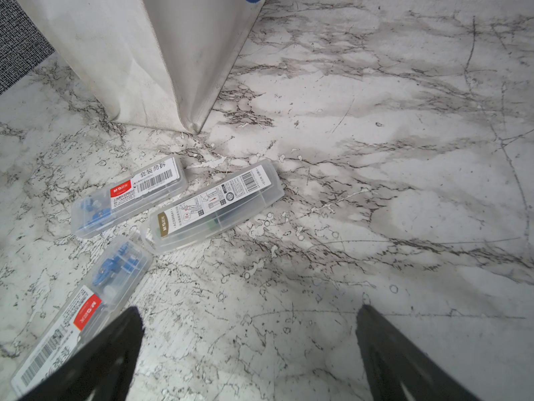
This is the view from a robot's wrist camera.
how far from the bag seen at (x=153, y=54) are the gripper tips right now
Give it in m. 0.243 m.
